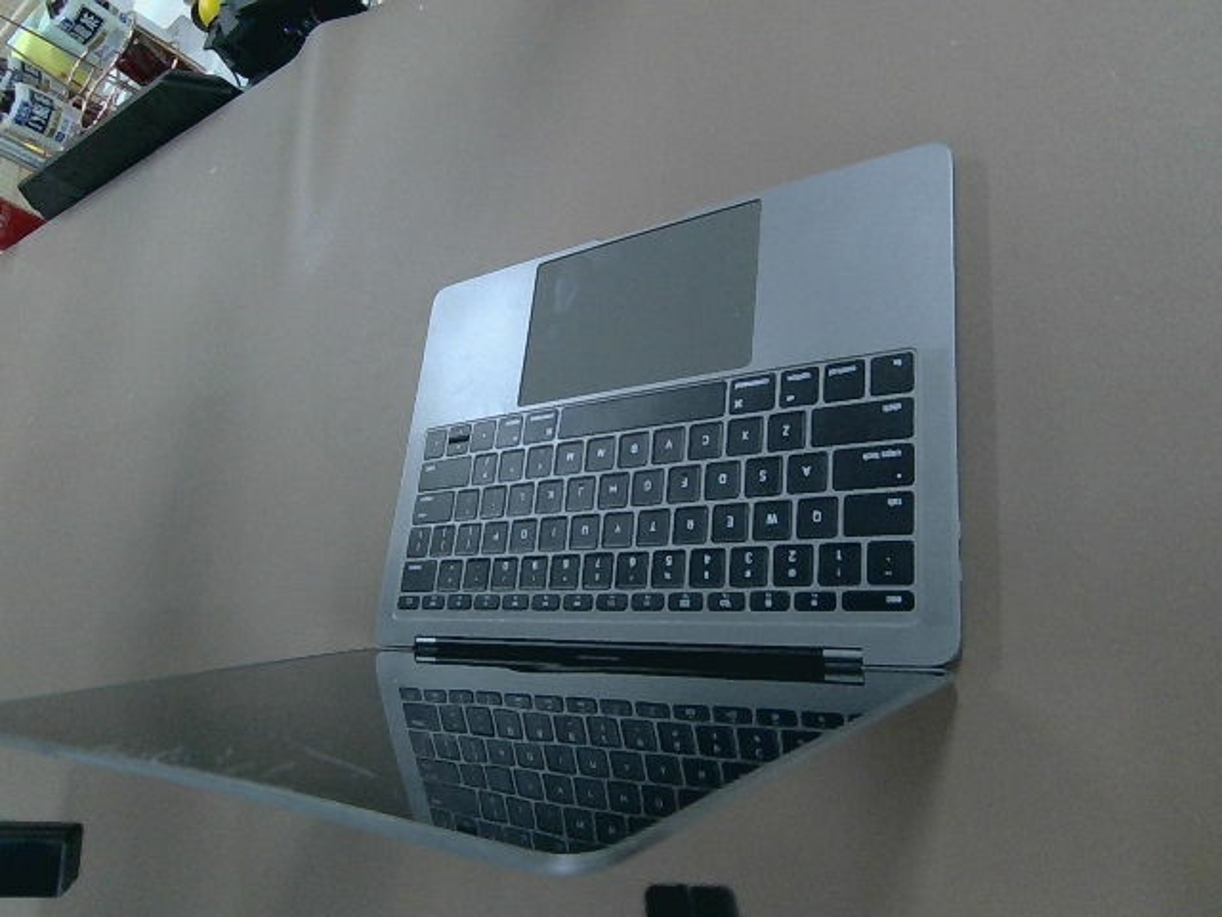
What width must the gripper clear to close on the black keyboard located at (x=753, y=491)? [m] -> 0.101 m
